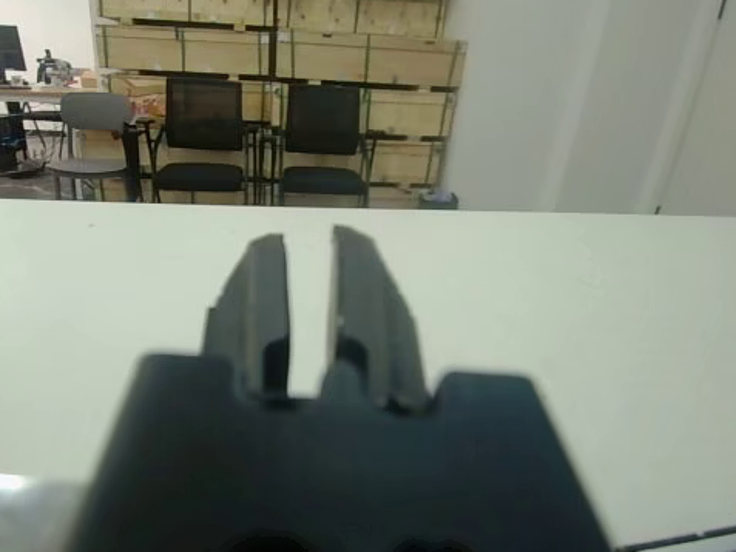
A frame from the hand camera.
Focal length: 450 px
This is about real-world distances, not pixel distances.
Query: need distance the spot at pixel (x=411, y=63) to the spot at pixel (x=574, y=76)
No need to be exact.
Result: 0.8 meters
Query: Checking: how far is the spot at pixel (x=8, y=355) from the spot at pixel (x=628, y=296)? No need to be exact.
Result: 0.5 meters
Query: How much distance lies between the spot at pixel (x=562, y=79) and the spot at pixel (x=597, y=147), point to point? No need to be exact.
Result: 0.4 meters
